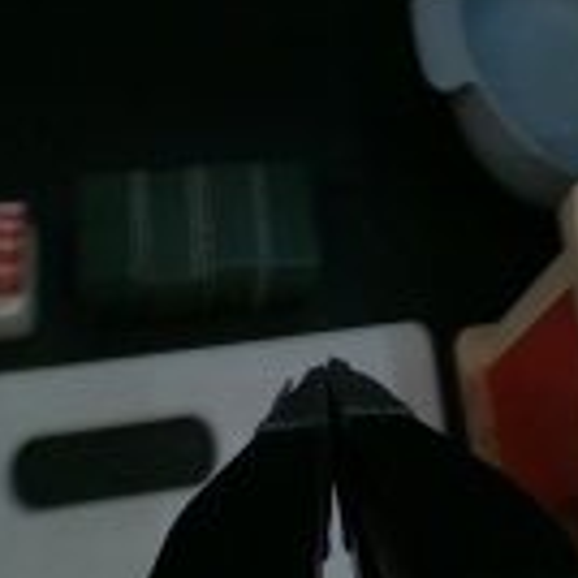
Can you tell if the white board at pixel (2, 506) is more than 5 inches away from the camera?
yes
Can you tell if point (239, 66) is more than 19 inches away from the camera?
no
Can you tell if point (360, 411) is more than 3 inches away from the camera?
yes
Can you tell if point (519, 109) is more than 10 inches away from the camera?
yes
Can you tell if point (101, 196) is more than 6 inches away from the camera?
yes
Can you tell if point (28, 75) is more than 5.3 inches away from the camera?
yes
